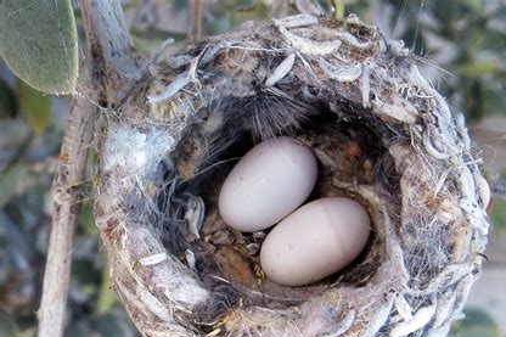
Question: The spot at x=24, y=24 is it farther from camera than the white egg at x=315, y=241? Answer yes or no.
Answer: No

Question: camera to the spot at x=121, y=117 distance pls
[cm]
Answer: 12.8

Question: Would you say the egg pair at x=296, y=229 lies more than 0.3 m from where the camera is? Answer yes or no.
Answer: No

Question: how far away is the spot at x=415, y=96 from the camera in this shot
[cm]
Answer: 12.7

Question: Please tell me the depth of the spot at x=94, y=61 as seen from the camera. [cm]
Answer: 12.7

